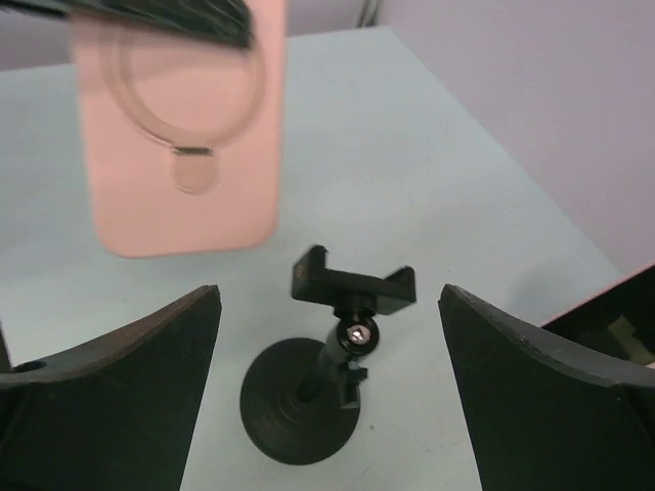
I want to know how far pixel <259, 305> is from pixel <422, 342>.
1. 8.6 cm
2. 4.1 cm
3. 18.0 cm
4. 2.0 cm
3. 18.0 cm
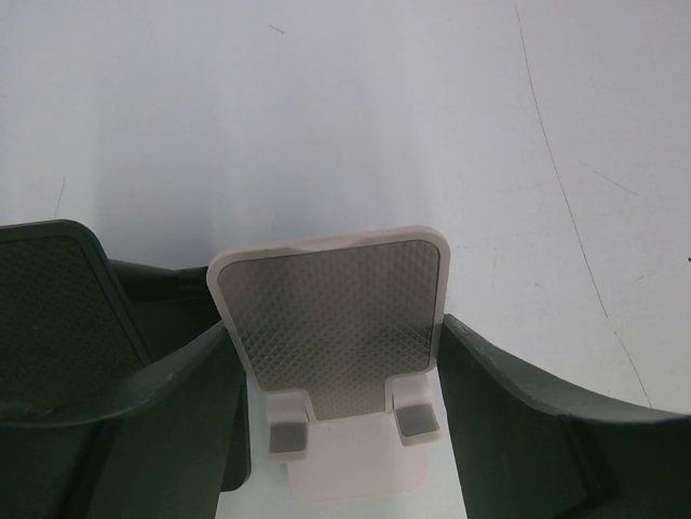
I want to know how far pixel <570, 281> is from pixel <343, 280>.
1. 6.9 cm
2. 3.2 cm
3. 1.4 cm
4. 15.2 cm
4. 15.2 cm
